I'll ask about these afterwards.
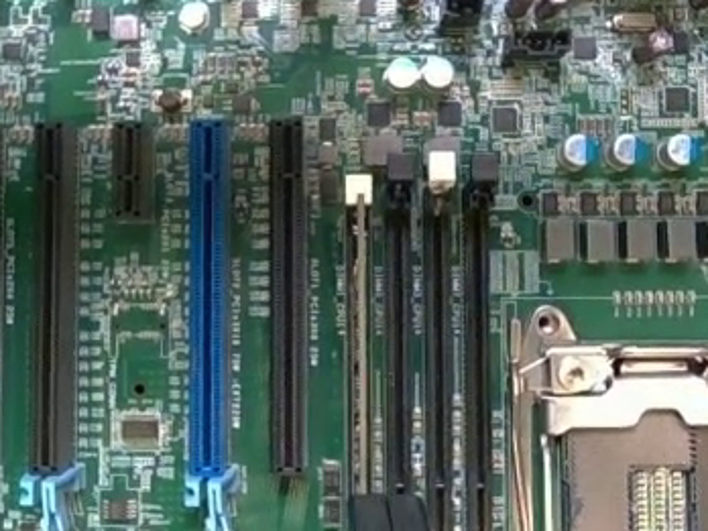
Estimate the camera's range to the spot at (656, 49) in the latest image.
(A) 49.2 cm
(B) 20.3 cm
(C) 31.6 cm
B
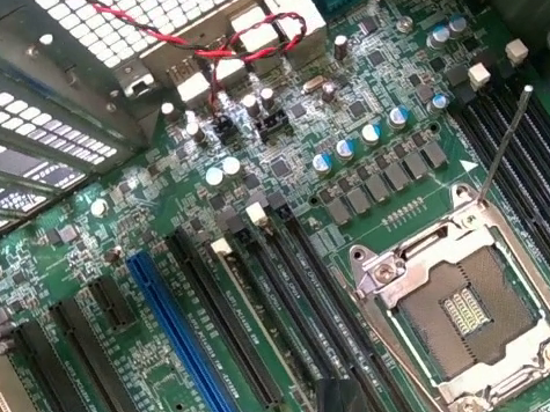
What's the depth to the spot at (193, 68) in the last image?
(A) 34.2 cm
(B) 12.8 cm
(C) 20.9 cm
C
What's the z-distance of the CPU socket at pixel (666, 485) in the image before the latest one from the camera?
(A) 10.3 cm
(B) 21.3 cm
B
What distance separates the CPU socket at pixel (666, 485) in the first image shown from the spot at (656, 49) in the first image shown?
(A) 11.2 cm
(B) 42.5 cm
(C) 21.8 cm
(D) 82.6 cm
A
